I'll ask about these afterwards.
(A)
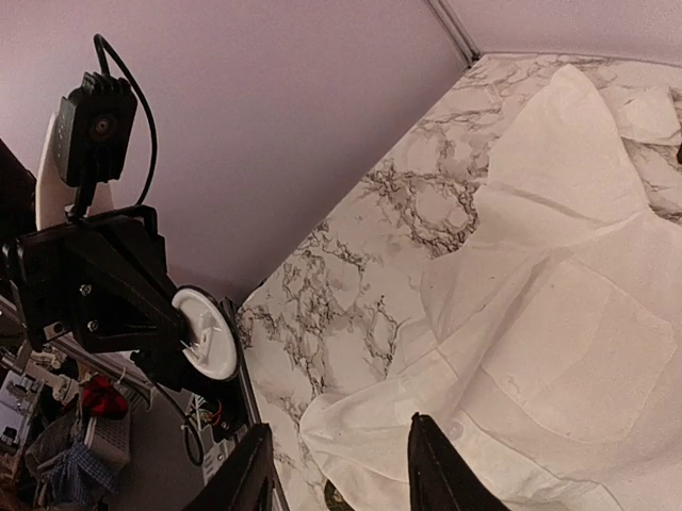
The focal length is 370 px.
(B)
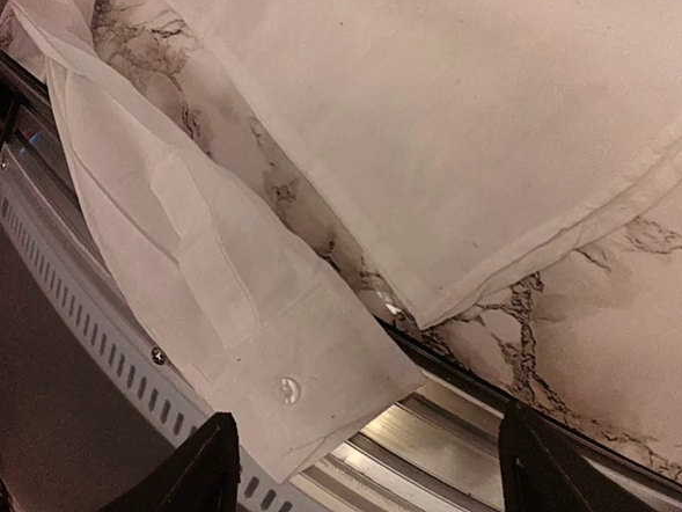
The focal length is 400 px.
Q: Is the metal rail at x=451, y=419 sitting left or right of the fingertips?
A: Going by the photo, right.
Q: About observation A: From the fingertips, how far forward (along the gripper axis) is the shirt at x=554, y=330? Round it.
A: 11 cm in the pointing direction.
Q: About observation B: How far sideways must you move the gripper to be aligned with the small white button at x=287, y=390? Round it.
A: 3 cm to the left or so.
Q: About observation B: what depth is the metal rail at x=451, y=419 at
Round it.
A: That's 14 cm.
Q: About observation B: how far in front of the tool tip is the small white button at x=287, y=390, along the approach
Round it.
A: Something like 5 cm.
